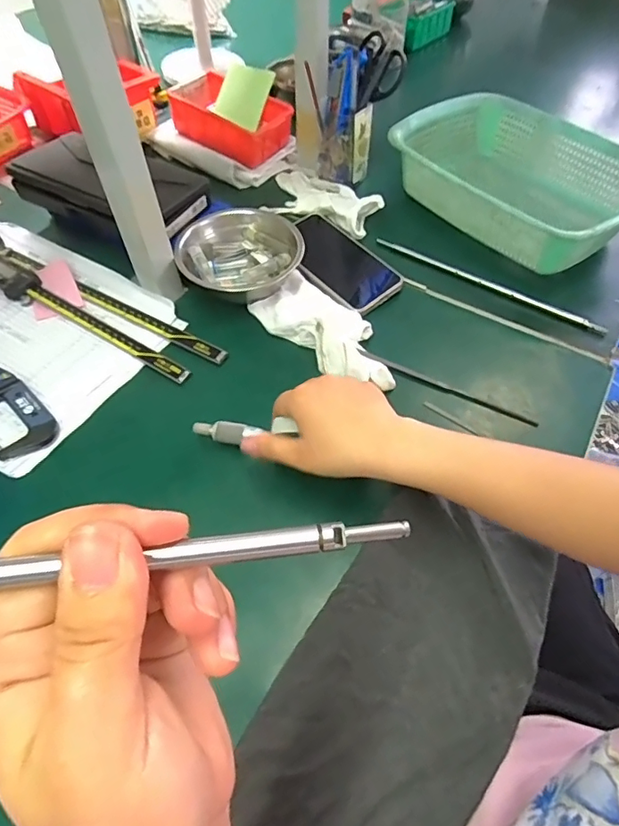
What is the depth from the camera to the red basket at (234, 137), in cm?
68.2
